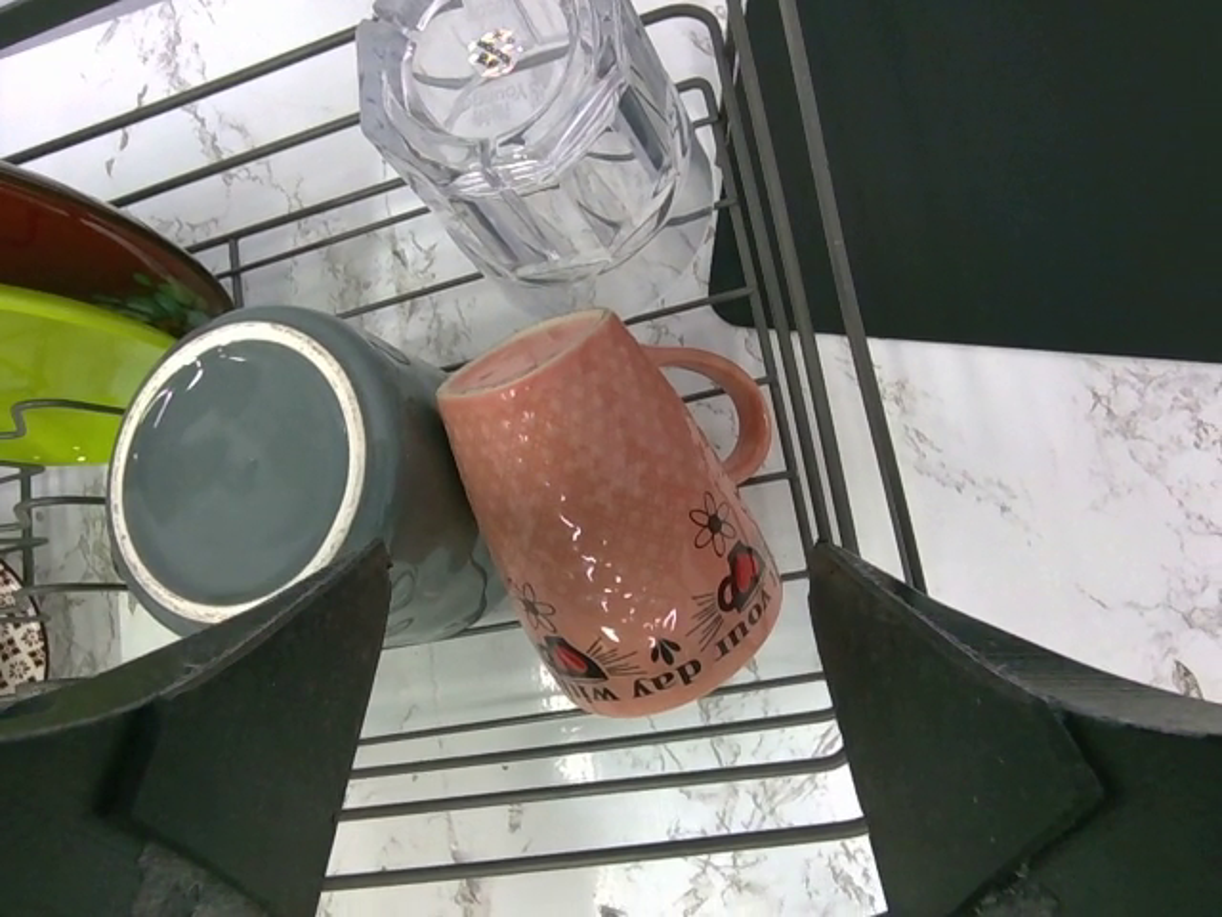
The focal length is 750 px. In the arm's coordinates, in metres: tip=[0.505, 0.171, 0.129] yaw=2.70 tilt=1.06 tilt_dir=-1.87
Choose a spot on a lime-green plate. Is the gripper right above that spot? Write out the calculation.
Lime-green plate: at (65, 348)
Where the gripper would land: (620, 567)
Error right in the picture ≈ -0.156 m
Error up in the picture ≈ 0.062 m
Picture right, in the arm's axes = (cos(yaw), sin(yaw)) = (cos(2.70), sin(2.70)) = (-0.904, 0.427)
Picture up, in the arm's axes = (-sin(yaw), cos(yaw)) = (-0.427, -0.904)
Move = error right × picture right + error up × picture up = -0.156 × (-0.904, 0.427) + 0.062 × (-0.427, -0.904) = (0.115, -0.123) m
Goal = tip + move = (0.505, 0.171) + (0.115, -0.123) = (0.620, 0.048) m
Distance to move = √(0.115² + (-0.123)²) = 0.168 m
Lined up (within 0.02 m)? 0.168 ≥ 0.02, so no
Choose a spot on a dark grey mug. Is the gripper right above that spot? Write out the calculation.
Dark grey mug: at (281, 444)
Where the gripper would land: (620, 567)
Error right in the picture ≈ -0.074 m
Error up in the picture ≈ 0.028 m
Picture right, in the arm's axes = (cos(yaw), sin(yaw)) = (cos(2.70), sin(2.70)) = (-0.904, 0.427)
Picture up, in the arm's axes = (-sin(yaw), cos(yaw)) = (-0.427, -0.904)
Move = error right × picture right + error up × picture up = -0.074 × (-0.904, 0.427) + 0.028 × (-0.427, -0.904) = (0.055, -0.057) m
Goal = tip + move = (0.505, 0.171) + (0.055, -0.057) = (0.560, 0.114) m
Distance to move = √(0.055² + (-0.057)²) = 0.079 m
Lined up (within 0.02 m)? 0.079 ≥ 0.02, so no
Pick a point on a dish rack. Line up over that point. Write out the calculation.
Dish rack: at (739, 128)
Where the gripper would land: (620, 567)
Error right in the picture ≈ 0.028 m
Error up in the picture ≈ 0.154 m
Picture right, in the arm's axes = (cos(yaw), sin(yaw)) = (cos(2.70), sin(2.70)) = (-0.904, 0.427)
Picture up, in the arm's axes = (-sin(yaw), cos(yaw)) = (-0.427, -0.904)
Move = error right × picture right + error up × picture up = 0.028 × (-0.904, 0.427) + 0.154 × (-0.427, -0.904) = (-0.091, -0.127) m
Goal = tip + move = (0.505, 0.171) + (-0.091, -0.127) = (0.414, 0.044) m
Distance to move = √((-0.091)² + (-0.127)²) = 0.156 m
Lined up to begin with (within 0.02 m)? 0.156 ≥ 0.02, so no
